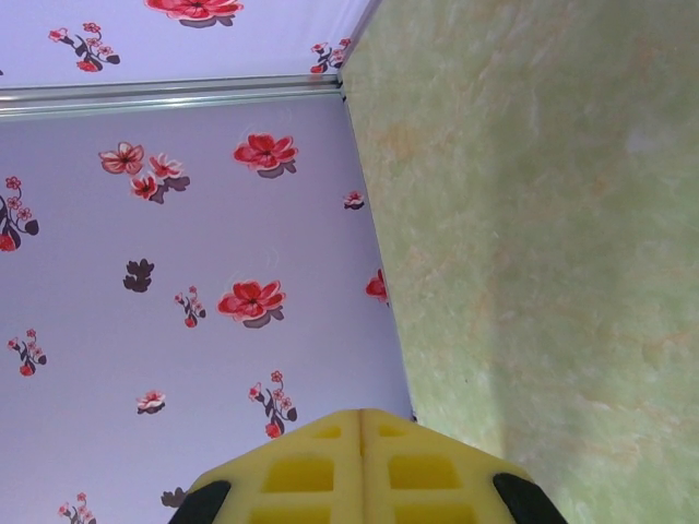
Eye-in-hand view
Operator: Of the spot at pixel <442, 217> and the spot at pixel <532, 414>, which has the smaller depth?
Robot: The spot at pixel <532, 414>
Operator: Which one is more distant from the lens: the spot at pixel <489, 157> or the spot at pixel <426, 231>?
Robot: The spot at pixel <426, 231>
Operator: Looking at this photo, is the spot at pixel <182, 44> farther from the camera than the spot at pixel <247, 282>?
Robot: No
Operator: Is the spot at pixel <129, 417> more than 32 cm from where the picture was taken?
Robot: Yes
